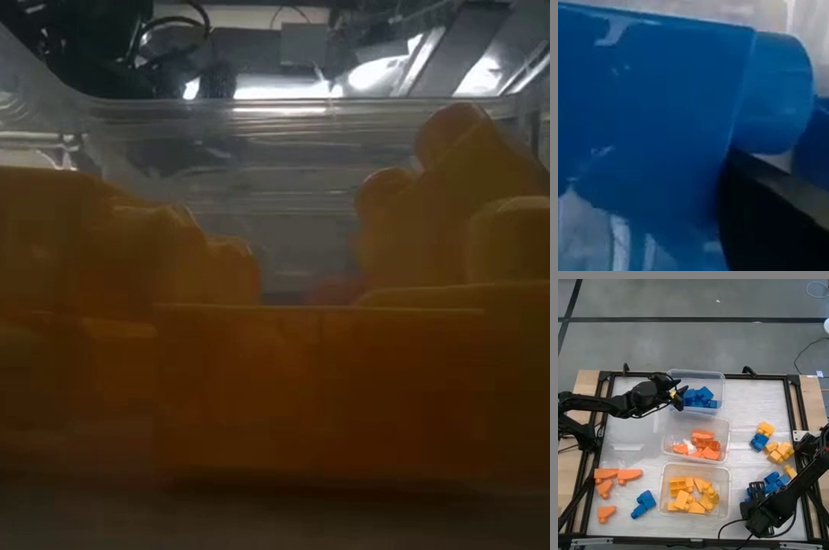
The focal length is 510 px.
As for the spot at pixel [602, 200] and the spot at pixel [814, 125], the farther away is the spot at pixel [814, 125].
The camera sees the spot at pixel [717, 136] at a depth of 96 mm.
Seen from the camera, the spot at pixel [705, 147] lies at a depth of 96 mm.
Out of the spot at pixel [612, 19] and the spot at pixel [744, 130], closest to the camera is the spot at pixel [612, 19].
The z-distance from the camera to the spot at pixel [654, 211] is 98 mm.
